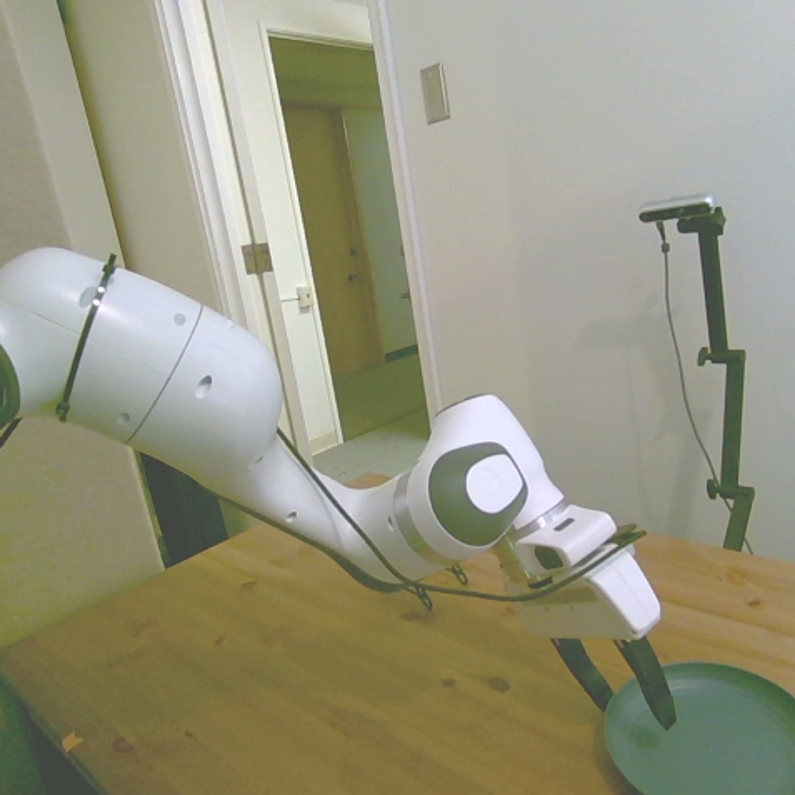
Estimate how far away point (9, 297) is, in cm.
37.8
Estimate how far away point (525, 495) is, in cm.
57.8
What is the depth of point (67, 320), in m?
0.39
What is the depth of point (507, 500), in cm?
55.4
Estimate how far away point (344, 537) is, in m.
0.59
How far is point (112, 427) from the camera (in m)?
0.42
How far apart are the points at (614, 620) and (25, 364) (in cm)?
47.5
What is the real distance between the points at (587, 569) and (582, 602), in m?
0.06
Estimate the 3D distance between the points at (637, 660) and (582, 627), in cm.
5.7
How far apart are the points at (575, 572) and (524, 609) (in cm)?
15.0
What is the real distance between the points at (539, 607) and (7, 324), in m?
0.51
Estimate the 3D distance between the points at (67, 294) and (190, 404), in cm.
9.4
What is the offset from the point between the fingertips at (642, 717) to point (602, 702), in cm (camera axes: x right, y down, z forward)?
-3.2, 0.0, 3.1
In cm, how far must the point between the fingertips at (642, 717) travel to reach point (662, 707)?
5.5
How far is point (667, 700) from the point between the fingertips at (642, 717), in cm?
5.5
